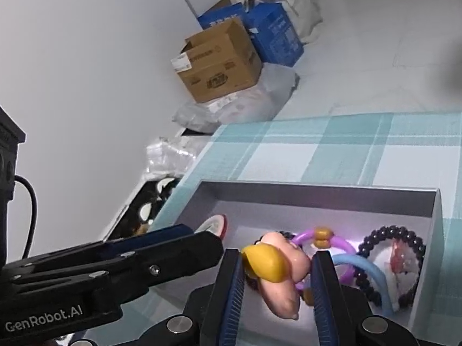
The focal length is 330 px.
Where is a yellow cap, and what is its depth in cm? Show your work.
Position in the image: (276, 272)
Endpoints: (261, 242), (270, 281)
Apparent size = √((270 − 261)² + (281 − 242)²) = 40 px
Actual size ≈ 1.4 cm
Depth = focal length × actual size ÷ apparent size = 330 × 1.4 ÷ 40 = 11.5 cm
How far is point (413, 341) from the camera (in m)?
0.067
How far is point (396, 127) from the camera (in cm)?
30.2
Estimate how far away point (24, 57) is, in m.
0.750
